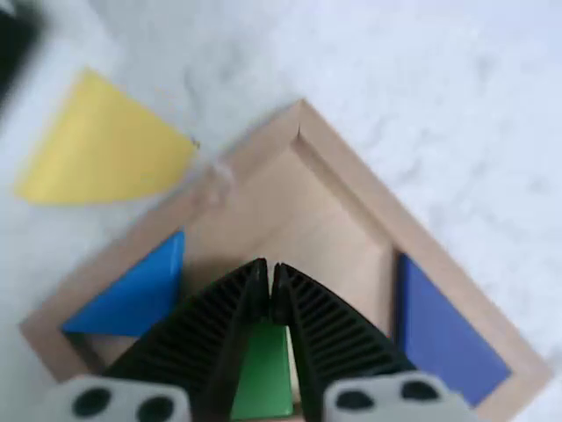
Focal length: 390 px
The distance between the lens and the point at 469,81 is 6.0 inches.
In this photo, of the point at 494,190 and the point at 296,287, the more distant one is the point at 494,190.
Seen from the camera, the light blue triangle at 133,294 lies at a depth of 5.2 inches.
